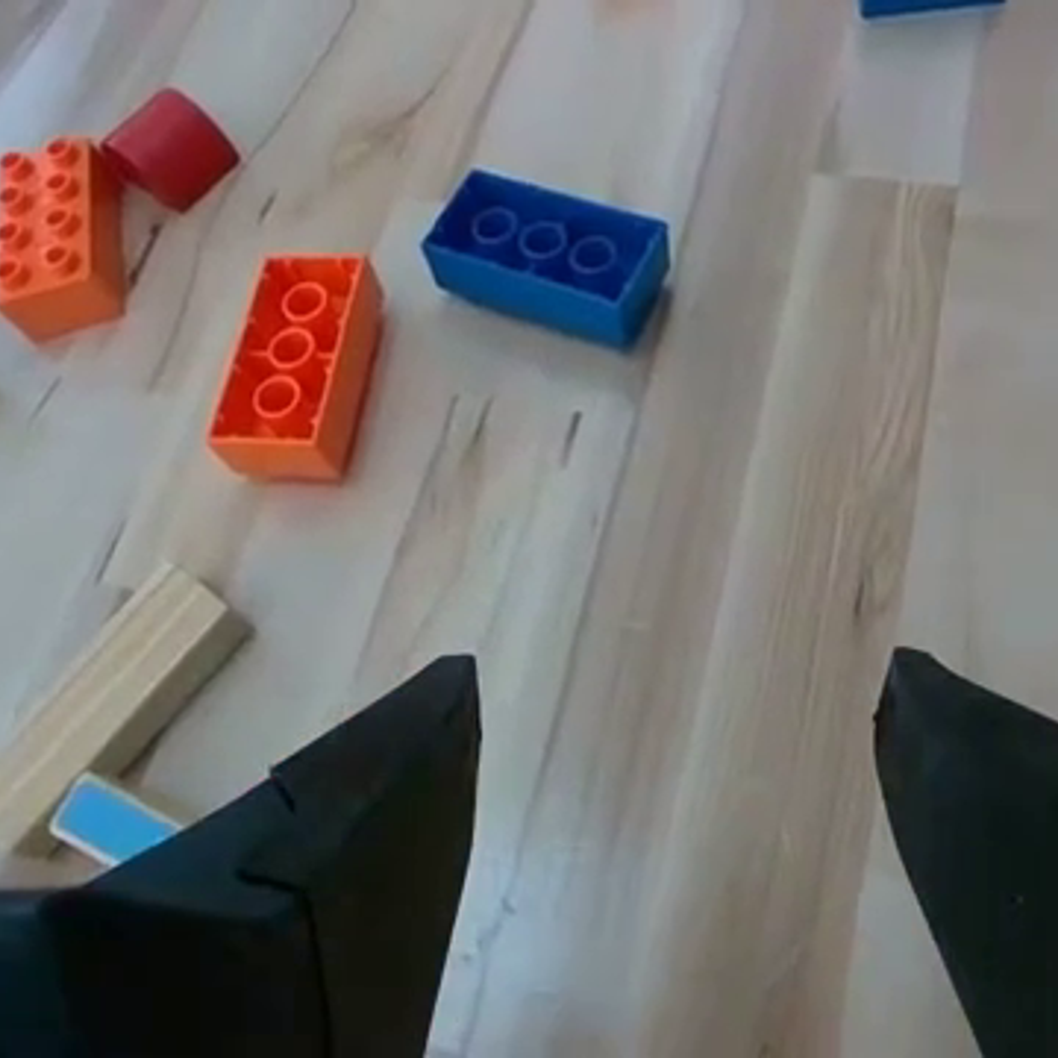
**Question:** Which way should the gripper drift, left or right, to bump into the orange block @ <286, 421>?
[A] right [B] left
**Answer:** [B] left

**Question:** Passing an item from the spot of the blue block @ <553, 260> to the spot of the orange block @ <286, 421>, which image direction does it move: left or right?
[A] right [B] left
**Answer:** [B] left

**Question:** From the camera's view, does putting your hand on the left side of the blue block @ <553, 260> and pushing move the blue block @ <553, 260> toward the red block @ <168, 148>?
[A] no [B] yes
**Answer:** [A] no

